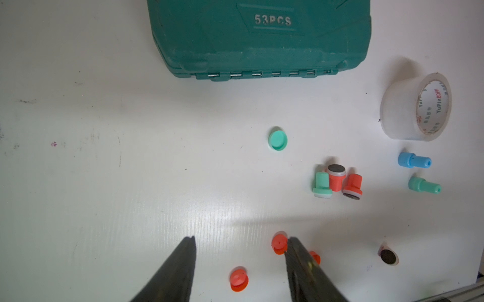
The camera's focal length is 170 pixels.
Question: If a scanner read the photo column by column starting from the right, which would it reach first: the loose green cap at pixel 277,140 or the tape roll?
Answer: the tape roll

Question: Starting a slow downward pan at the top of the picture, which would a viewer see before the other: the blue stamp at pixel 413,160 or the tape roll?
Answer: the tape roll

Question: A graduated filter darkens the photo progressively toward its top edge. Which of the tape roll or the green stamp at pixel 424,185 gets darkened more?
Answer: the tape roll

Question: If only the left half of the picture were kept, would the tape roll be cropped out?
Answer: yes

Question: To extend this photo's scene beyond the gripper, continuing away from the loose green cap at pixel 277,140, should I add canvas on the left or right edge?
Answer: left

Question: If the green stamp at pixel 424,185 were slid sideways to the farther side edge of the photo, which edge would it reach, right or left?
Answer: left

